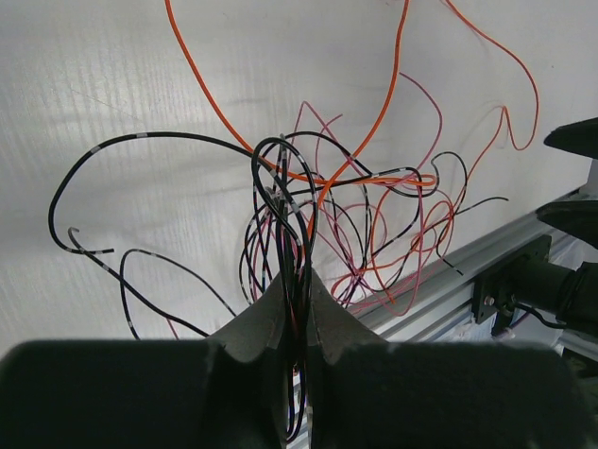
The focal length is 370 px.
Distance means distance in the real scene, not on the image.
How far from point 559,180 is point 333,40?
485mm

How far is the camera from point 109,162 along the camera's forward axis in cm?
17.8

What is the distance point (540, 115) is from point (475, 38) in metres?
0.187

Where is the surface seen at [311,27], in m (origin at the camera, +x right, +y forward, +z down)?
(0.007, 0.228, -0.122)

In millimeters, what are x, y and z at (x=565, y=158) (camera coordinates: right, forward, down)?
(395, 542, -98)

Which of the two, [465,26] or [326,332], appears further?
[465,26]

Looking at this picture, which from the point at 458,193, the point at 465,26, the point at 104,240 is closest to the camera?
the point at 104,240

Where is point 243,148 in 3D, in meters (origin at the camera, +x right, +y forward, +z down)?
(-0.034, 0.218, -0.044)

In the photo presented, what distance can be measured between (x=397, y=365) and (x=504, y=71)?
43.3 cm

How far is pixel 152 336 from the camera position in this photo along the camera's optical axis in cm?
21.5

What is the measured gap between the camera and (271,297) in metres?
0.104

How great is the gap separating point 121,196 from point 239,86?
8.9 centimetres

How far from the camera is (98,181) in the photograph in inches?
6.97

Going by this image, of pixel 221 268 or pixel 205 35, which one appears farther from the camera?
pixel 221 268

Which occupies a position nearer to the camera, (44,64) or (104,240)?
(44,64)

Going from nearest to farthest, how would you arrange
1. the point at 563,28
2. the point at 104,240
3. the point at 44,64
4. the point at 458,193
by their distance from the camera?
the point at 44,64
the point at 104,240
the point at 458,193
the point at 563,28

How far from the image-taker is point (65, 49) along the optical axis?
15.7cm

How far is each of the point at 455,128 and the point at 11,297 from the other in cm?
35.8

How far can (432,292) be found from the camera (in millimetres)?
401

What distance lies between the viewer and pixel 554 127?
0.485 meters

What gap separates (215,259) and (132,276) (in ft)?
0.161

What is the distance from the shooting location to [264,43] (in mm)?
211

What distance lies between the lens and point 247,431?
5.6cm
